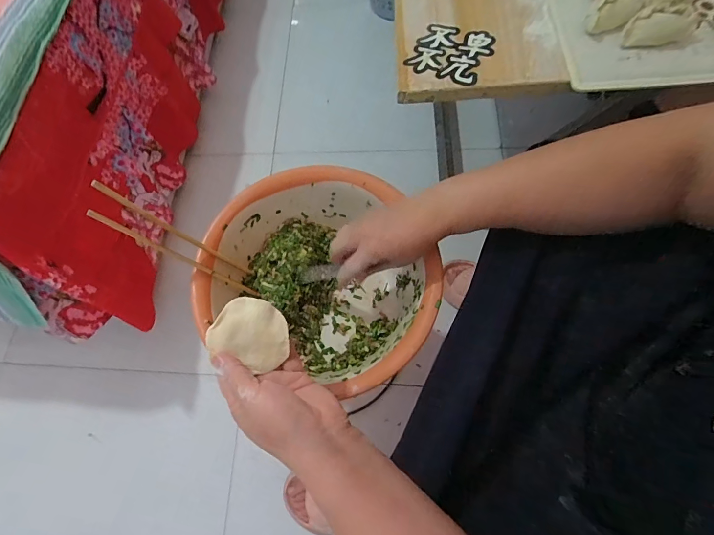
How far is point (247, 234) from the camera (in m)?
0.431
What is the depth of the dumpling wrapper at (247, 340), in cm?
32.2
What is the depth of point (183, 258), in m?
0.431
